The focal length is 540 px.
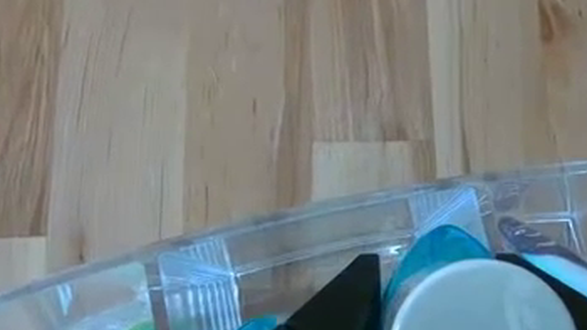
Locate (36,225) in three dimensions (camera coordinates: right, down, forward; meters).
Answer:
(-0.083, 0.020, 0.192)

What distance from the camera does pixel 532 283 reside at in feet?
0.209

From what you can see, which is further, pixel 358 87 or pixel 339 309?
pixel 358 87

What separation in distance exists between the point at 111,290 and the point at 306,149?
7.8cm

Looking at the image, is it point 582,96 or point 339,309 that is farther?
point 582,96

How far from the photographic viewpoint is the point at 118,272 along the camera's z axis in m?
0.187

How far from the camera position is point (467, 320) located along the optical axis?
0.064 meters

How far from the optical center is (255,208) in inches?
7.38

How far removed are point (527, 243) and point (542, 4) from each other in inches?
3.55

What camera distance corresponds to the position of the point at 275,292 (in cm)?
18.3

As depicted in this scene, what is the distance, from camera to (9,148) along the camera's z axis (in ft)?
0.651

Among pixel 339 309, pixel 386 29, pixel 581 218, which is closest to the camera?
pixel 339 309

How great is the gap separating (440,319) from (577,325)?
21 millimetres

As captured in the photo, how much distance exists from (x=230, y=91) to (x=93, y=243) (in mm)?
68

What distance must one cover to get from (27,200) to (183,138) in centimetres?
5.4

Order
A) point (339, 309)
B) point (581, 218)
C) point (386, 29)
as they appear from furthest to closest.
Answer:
point (386, 29), point (581, 218), point (339, 309)

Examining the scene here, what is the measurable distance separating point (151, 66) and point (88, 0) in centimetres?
3.3

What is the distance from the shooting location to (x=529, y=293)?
63 millimetres

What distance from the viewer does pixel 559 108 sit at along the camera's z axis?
18.5 centimetres

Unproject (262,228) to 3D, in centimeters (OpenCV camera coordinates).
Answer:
(-1.0, 2.2, 18.6)

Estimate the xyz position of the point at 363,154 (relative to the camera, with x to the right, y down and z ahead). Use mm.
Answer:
(24, -3, 188)

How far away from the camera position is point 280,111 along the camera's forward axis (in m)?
0.194
